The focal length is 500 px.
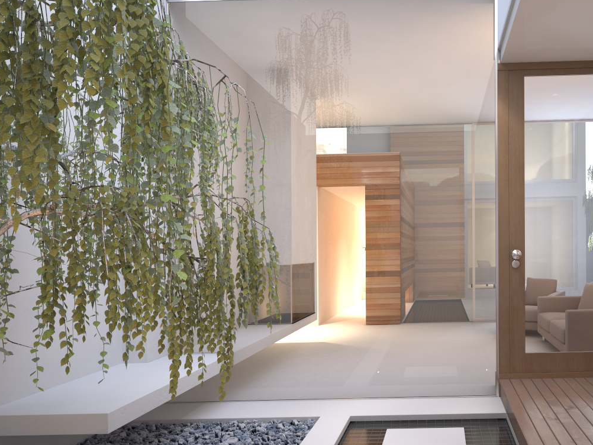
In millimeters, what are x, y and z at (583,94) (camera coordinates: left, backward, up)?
(-2143, -3495, 1014)

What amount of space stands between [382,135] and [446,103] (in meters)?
0.56

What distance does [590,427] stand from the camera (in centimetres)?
238

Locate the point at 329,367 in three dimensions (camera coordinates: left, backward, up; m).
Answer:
(-0.27, -3.92, -1.13)

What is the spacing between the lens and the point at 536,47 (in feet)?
11.0

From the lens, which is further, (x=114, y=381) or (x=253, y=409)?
(x=253, y=409)

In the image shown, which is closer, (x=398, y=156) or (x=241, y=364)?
(x=398, y=156)

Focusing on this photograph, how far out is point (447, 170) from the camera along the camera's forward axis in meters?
3.75

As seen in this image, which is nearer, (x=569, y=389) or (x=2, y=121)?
(x=2, y=121)

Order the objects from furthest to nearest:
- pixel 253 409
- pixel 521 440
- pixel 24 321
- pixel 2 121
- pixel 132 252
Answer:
pixel 253 409 → pixel 24 321 → pixel 521 440 → pixel 132 252 → pixel 2 121

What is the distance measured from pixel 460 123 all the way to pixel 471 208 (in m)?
0.66

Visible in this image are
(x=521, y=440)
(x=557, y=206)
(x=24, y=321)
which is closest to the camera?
(x=521, y=440)

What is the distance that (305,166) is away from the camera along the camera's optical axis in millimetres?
4074

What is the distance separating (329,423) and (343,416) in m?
0.15

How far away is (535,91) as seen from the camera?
3600mm

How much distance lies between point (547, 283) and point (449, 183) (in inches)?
43.5

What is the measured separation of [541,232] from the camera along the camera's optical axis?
3.52 m

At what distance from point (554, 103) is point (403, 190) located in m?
1.35

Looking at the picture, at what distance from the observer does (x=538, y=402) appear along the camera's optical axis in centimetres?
290

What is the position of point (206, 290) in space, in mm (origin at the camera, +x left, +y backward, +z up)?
(329, -2062, -263)

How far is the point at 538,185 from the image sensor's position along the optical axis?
355cm

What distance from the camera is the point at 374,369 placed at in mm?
3821

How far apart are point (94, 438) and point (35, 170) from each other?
292 cm
